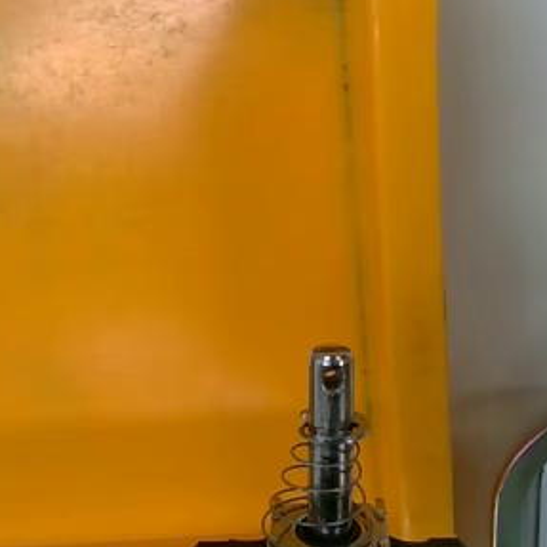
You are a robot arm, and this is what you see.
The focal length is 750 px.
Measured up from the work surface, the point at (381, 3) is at 70 mm.
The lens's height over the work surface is 256 mm.
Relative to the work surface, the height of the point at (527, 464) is 29 mm.
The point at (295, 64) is 0 mm above the work surface.
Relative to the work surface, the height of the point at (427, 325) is 70 mm.
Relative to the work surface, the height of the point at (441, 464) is 69 mm.
